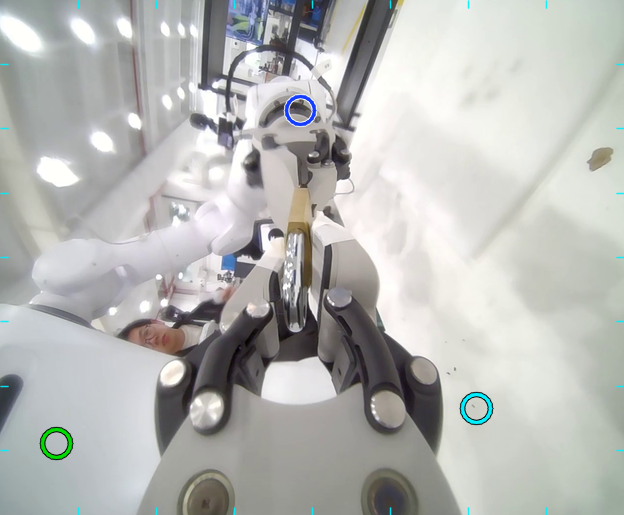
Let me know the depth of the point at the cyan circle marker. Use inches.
7.2 inches
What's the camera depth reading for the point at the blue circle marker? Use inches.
9.2 inches
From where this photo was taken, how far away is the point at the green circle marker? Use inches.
7.9 inches
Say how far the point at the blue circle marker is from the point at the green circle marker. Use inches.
15.9 inches
